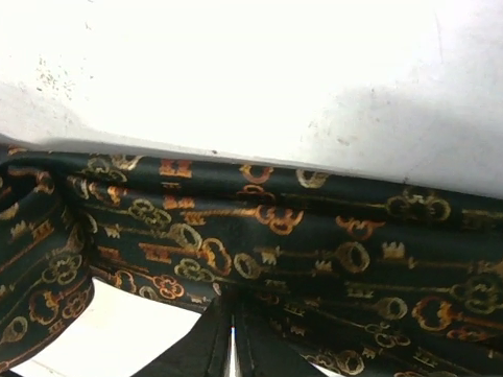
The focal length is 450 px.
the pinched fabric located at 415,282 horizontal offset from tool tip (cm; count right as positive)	4.2
